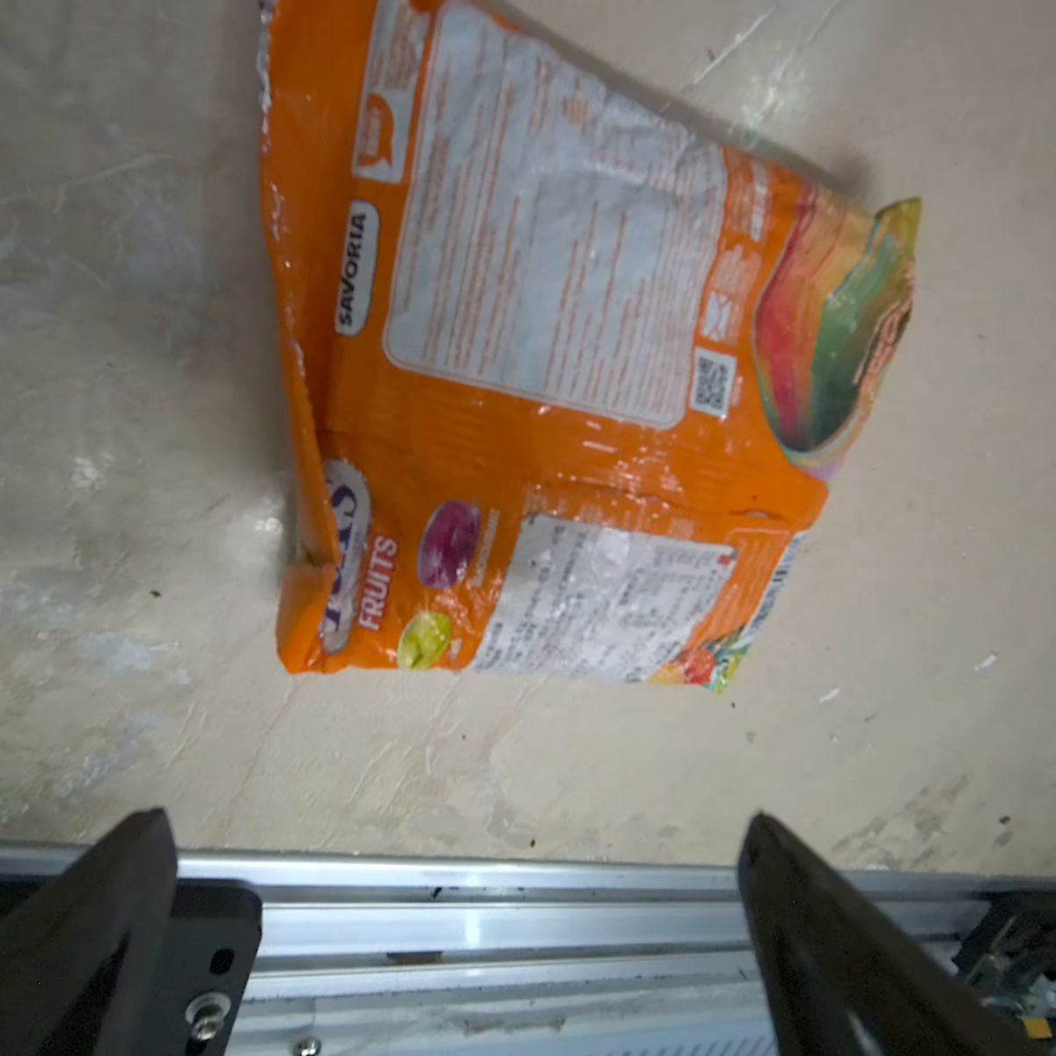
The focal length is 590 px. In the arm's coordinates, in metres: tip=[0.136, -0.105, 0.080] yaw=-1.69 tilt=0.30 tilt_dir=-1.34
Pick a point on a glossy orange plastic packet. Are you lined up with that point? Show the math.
Glossy orange plastic packet: pixel (593, 320)
Where the gripper would land: (391, 677)
Gap right in the picture ≈ 0.042 m
Gap up in the picture ≈ 0.072 m
Picture right, in the arm's axes = (cos(yaw), sin(yaw)) = (cos(-1.69), sin(-1.69)) = (-0.119, -0.993)
Picture up, in the arm's axes = (-sin(yaw), cos(yaw)) = (0.993, -0.119)
Move = gap right × picture right + gap up × picture up = 0.042 × (-0.119, -0.993) + 0.072 × (0.993, -0.119) = (0.066, -0.050) m
Goal = tip + move = (0.136, -0.105) + (0.066, -0.050) = (0.202, -0.155) m
Length of the move = √(0.066² + (-0.050)²) = 0.083 m
Lined up (within 0.02 m)? 0.083 ≥ 0.02, so no
